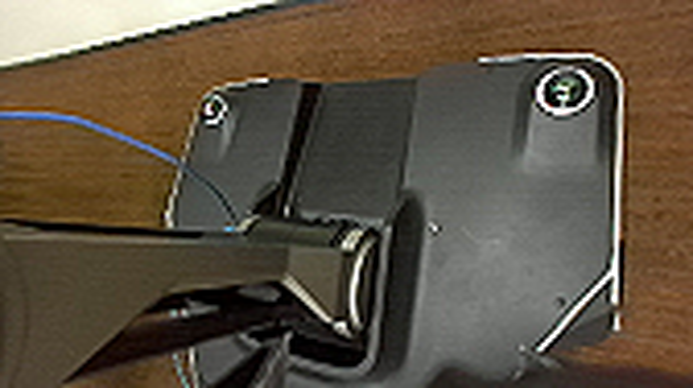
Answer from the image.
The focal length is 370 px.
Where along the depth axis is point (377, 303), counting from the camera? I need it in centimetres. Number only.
41
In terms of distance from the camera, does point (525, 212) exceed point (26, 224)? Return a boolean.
True
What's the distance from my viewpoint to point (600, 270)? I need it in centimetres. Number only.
37
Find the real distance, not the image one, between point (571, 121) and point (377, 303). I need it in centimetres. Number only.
30
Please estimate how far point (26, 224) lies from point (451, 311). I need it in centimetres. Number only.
38
